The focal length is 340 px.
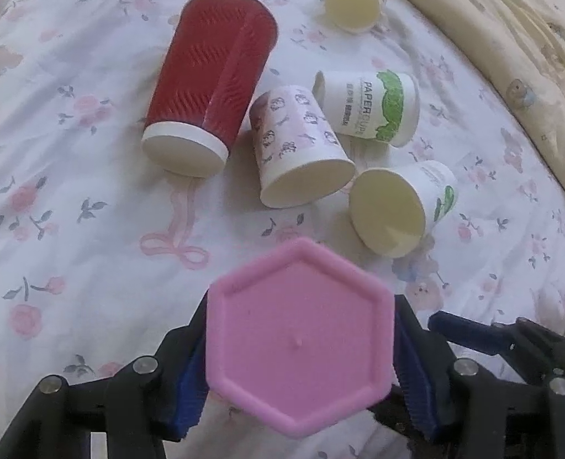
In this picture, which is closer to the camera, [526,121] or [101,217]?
[101,217]

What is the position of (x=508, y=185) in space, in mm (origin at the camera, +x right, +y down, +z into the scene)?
(290, -55, 365)

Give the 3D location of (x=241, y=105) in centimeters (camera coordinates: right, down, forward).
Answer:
(-2.9, -8.3, 21.7)

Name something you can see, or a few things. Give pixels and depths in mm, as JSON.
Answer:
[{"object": "red ribbed cup", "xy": [208, 75], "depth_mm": 198}, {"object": "pink hexagonal cup", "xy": [299, 338], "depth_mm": 84}, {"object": "floral bedsheet", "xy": [82, 202], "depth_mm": 202}, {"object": "pink-patterned cup", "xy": [297, 147], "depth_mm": 209}, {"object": "green-print paper cup", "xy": [371, 108], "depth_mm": 258}, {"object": "tree-print cup", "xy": [399, 208], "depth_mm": 234}]

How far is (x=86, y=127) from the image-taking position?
218mm

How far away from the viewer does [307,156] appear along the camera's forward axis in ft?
0.674

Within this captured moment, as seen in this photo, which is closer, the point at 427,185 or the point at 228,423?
the point at 228,423

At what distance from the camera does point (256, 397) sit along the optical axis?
0.080 m

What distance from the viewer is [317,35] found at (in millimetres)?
343

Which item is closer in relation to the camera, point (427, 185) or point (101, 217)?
point (101, 217)

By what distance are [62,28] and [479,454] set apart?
362 mm

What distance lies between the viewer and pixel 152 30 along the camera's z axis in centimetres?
26.4

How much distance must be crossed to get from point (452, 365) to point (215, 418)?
0.532ft

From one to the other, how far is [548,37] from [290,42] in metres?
0.605

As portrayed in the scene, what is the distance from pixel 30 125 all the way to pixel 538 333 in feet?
1.239

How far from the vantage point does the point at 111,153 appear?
0.221 meters

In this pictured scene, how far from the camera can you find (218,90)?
0.201 m

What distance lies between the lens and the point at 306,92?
9.22 inches
